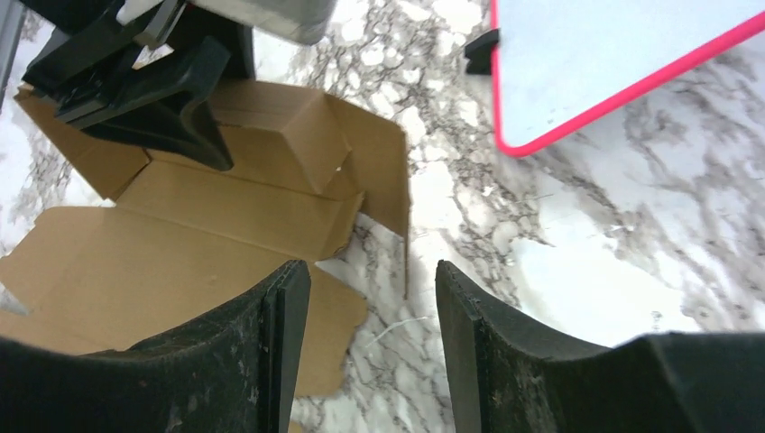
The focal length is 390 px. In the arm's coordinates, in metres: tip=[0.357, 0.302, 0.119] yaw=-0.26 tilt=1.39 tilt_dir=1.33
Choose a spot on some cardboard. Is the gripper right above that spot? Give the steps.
Cardboard: pixel (118, 271)
Where the gripper would land: (389, 334)
Error right in the picture ~ -0.193 m
Error up in the picture ~ 0.048 m
Picture right, in the arm's axes = (cos(yaw), sin(yaw)) = (cos(-0.26), sin(-0.26)) = (0.966, -0.257)
Picture up, in the arm's axes = (-sin(yaw), cos(yaw)) = (0.257, 0.966)
Move = error right * picture right + error up * picture up = -0.193 * (0.966, -0.257) + 0.048 * (0.257, 0.966) = (-0.174, 0.096) m
Target = tip + move = (0.357, 0.302) + (-0.174, 0.096) = (0.183, 0.398) m
Length of the move = sqrt((-0.174)**2 + 0.096**2) = 0.199 m
Lined up (within 0.02 m)? 0.199 >= 0.02, so no
